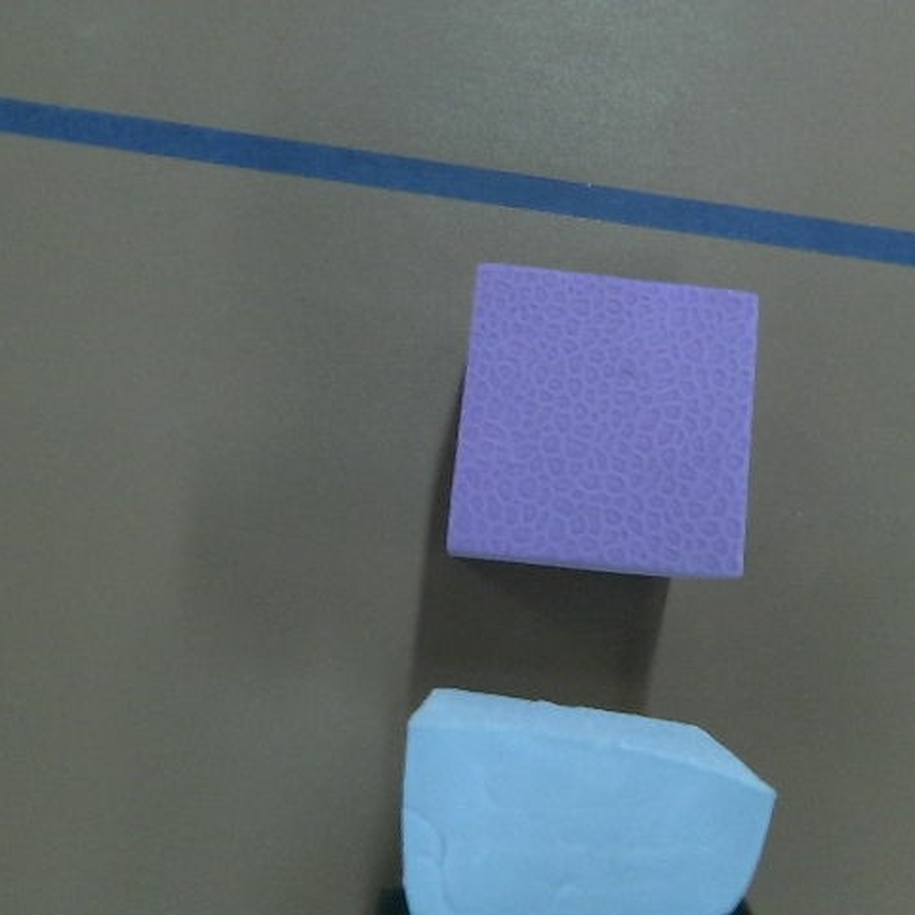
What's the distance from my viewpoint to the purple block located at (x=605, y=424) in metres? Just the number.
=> 0.184
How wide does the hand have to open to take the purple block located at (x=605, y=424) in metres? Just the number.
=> 0.060
